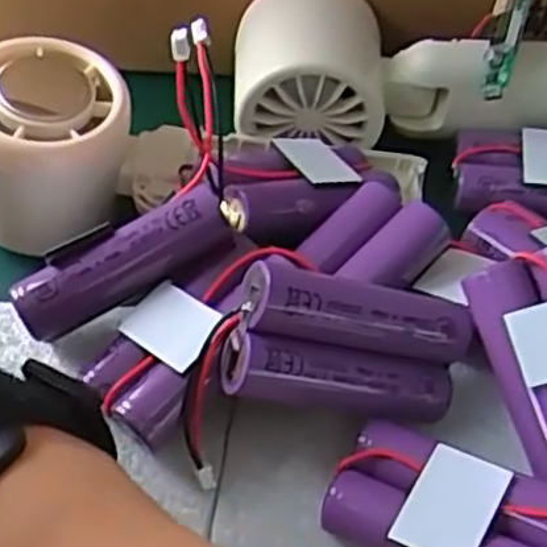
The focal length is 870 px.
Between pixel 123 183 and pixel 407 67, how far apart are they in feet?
0.38

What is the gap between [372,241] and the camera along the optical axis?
27.0 cm

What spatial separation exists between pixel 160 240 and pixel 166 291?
0.62 inches

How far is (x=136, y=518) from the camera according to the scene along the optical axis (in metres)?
0.17

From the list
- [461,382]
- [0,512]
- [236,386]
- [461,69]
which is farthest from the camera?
[461,69]

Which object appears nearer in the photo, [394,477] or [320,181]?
[394,477]

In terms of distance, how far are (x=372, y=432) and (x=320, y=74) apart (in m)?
0.13

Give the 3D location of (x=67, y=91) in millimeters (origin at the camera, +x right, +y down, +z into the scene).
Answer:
(-69, -61, 293)

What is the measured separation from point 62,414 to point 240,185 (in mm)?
109

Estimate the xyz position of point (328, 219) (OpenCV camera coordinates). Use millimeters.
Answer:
(18, -17, 281)

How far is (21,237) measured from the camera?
1.003 feet

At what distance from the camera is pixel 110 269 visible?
0.817 feet

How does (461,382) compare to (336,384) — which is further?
(461,382)

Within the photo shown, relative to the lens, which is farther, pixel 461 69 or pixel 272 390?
pixel 461 69

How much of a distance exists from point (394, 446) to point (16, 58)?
0.18 m

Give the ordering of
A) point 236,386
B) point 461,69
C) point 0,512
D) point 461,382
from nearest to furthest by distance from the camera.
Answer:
point 0,512 < point 236,386 < point 461,382 < point 461,69

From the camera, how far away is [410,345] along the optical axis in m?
0.24

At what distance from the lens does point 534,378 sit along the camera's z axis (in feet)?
0.76

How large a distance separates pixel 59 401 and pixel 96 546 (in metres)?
0.04

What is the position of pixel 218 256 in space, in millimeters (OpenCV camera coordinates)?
(-16, -5, 258)

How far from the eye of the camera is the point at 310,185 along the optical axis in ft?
0.93

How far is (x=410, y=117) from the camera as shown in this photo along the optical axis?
343mm

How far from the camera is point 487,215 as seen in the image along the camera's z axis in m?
0.29
